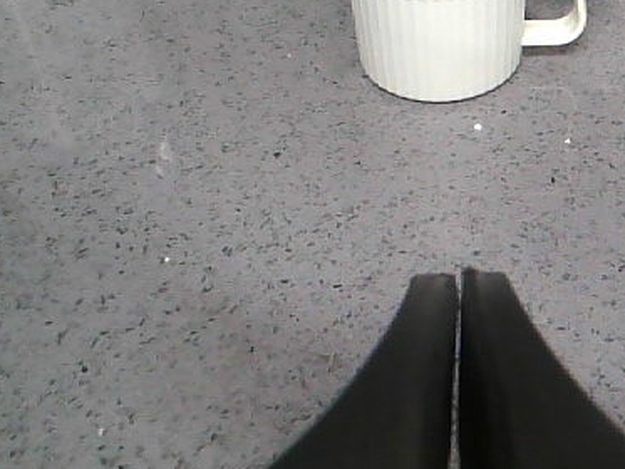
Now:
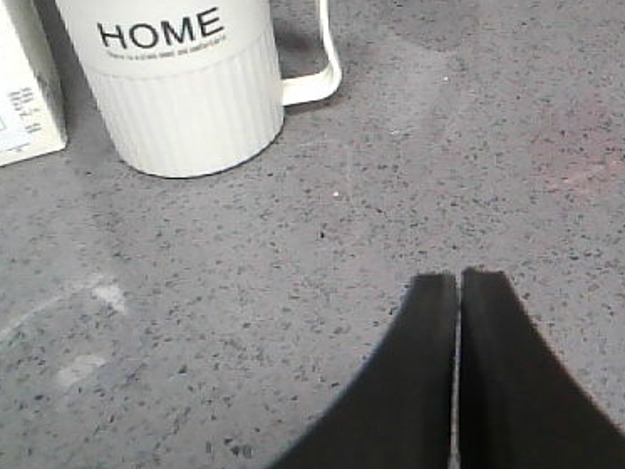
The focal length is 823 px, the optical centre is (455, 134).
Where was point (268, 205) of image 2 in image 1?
[501, 141]
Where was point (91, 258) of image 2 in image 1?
[334, 163]
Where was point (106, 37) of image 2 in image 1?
out of view
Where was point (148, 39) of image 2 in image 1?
out of view
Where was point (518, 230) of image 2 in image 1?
out of view
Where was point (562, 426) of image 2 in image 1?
on the gripper
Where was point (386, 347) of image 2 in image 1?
on the gripper
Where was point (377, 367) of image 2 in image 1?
on the gripper
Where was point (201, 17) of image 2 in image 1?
out of view
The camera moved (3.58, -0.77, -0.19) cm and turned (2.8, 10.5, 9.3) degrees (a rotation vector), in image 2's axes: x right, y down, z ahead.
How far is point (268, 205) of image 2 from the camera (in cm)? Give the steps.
Same point in image 1: (501, 141)
Lens distortion: small
Without the rotation = (501, 141) rotated by (-2.8, -10.5, -9.3) degrees = (354, 186)
Parallax in x = 354 − 268 = 86 px
Pixels from centre = 354 − 455 = -101 px
Depth = (focal length × move right − pixels from centre × move ahead) ÷ parallax = (823 × 3.58 − (-101) × (-0.19)) ÷ 86 = (2946.34 − 19.19) ÷ 86 = 2927.15 ÷ 86 = 34.0 cm
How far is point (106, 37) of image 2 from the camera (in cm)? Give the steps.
Same point in image 1: out of view, so can't triangulate
Depth ≈ 31.6 cm
